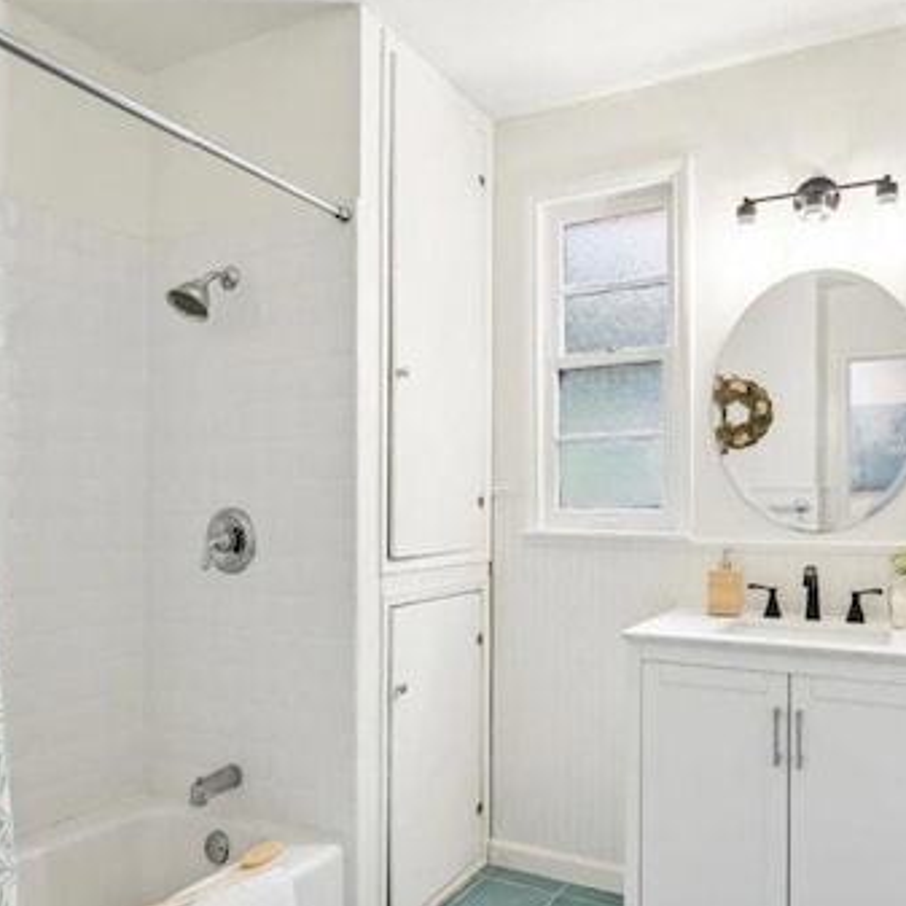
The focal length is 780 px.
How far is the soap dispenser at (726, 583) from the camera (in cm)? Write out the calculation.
Endpoints: (727, 548), (727, 618)
Physical size ≈ 20.1 cm
Size in pixels = 618 − 548 = 70 px
Depth = focal length × physical size ÷ size in pixels = 780 × 20.1 ÷ 70 = 224.0 cm
